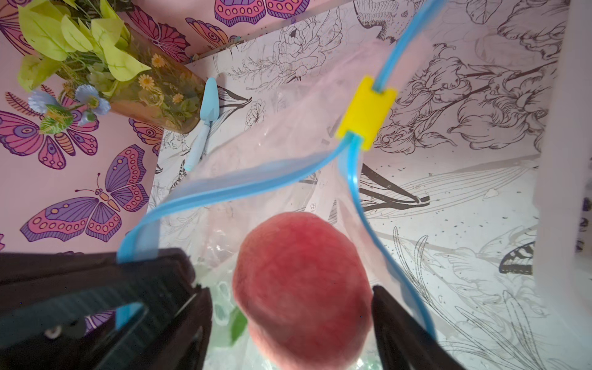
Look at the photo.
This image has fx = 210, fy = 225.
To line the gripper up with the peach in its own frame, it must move 0.015 m up.
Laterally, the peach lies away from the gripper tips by 0.004 m right.
